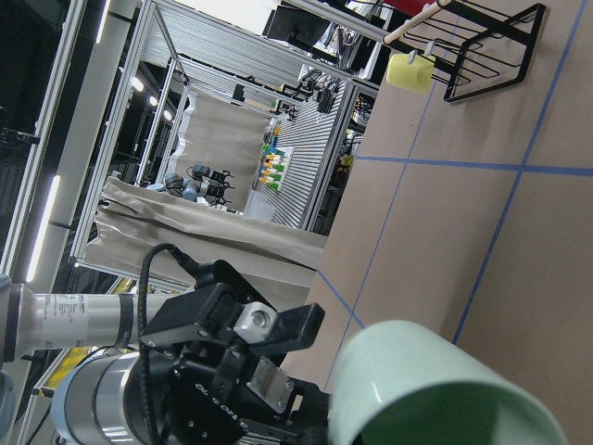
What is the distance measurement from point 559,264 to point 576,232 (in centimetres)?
4.4

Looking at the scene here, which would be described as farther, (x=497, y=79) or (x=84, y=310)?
(x=497, y=79)

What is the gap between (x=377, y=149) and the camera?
1.249 metres

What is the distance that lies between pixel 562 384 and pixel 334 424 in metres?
0.358

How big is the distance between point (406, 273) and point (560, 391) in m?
0.420

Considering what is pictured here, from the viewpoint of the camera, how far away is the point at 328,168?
201.7 cm

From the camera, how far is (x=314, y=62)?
77.14 inches

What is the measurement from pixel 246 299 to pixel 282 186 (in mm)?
2396

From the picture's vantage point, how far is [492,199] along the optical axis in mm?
685

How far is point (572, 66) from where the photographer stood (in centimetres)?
60.0

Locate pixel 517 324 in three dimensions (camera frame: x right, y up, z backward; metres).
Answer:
(0.290, -0.137, -0.562)

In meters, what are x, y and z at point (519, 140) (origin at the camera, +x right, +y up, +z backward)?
(0.346, 0.125, -0.664)

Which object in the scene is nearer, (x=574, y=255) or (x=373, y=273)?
(x=574, y=255)

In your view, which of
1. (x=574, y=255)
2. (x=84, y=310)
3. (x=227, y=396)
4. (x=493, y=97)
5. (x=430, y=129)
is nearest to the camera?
(x=227, y=396)

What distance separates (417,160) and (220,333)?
0.796m

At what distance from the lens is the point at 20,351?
2.124ft

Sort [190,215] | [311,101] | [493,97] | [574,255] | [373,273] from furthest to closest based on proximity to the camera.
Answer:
1. [311,101]
2. [190,215]
3. [373,273]
4. [493,97]
5. [574,255]

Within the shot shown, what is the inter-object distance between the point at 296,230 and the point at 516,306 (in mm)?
1461

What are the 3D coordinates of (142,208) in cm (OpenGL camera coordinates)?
(-64.3, 5.4, -177.9)

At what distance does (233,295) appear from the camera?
303 mm

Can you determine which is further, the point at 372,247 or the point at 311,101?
the point at 311,101

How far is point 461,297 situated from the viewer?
68.9 cm

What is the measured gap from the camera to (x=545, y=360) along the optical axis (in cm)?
50.6
